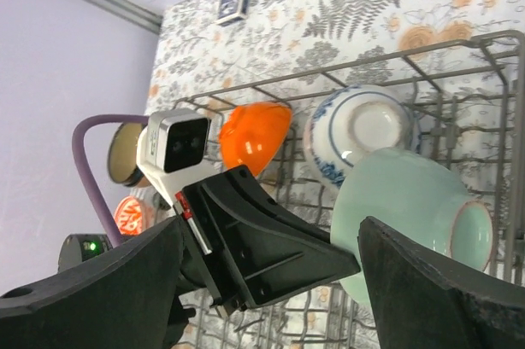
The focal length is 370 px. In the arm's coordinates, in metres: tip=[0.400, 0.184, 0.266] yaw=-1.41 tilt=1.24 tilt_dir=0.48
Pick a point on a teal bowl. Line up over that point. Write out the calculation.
Teal bowl: at (400, 189)
Spot straight below the gripper: (469, 247)
Gap right in the picture ≈ 0.006 m, after correcting for the viewing angle (in raw pixels, the point is left of the landing spot)
Gap up in the picture ≈ 0.030 m
Picture right, in the arm's axes = (cos(yaw), sin(yaw)) = (cos(-1.41), sin(-1.41)) = (0.160, -0.987)
Picture up, in the arm's axes = (-sin(yaw), cos(yaw)) = (0.987, 0.160)
Move = gap right × picture right + gap up × picture up = 0.006 × (0.160, -0.987) + 0.030 × (0.987, 0.160) = (0.031, -0.001) m
Goal = tip + move = (0.400, 0.184) + (0.031, -0.001) = (0.431, 0.183) m
Distance to move = √(0.031² + (-0.001)²) = 0.031 m
Lined up already (within 0.02 m)? 0.031 ≥ 0.02, so no
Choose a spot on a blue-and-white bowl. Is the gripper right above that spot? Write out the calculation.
Blue-and-white bowl: at (360, 123)
Spot straight below the gripper: (469, 247)
Gap right in the picture ≈ -0.050 m
Gap up in the picture ≈ 0.107 m
Picture right, in the arm's axes = (cos(yaw), sin(yaw)) = (cos(-1.41), sin(-1.41)) = (0.160, -0.987)
Picture up, in the arm's axes = (-sin(yaw), cos(yaw)) = (0.987, 0.160)
Move = gap right × picture right + gap up × picture up = -0.050 × (0.160, -0.987) + 0.107 × (0.987, 0.160) = (0.098, 0.066) m
Goal = tip + move = (0.400, 0.184) + (0.098, 0.066) = (0.498, 0.250) m
Distance to move = √(0.098² + 0.066²) = 0.118 m
Lined up (within 0.02 m)? 0.118 ≥ 0.02, so no
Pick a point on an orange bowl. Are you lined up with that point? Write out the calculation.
Orange bowl: at (254, 130)
Spot straight below the gripper: (469, 247)
Gap right in the picture ≈ -0.198 m
Gap up in the picture ≈ 0.142 m
Picture right, in the arm's axes = (cos(yaw), sin(yaw)) = (cos(-1.41), sin(-1.41)) = (0.160, -0.987)
Picture up, in the arm's axes = (-sin(yaw), cos(yaw)) = (0.987, 0.160)
Move = gap right × picture right + gap up × picture up = -0.198 × (0.160, -0.987) + 0.142 × (0.987, 0.160) = (0.108, 0.218) m
Goal = tip + move = (0.400, 0.184) + (0.108, 0.218) = (0.508, 0.402) m
Distance to move = √(0.108² + 0.218²) = 0.243 m
Lined up (within 0.02 m)? 0.243 ≥ 0.02, so no
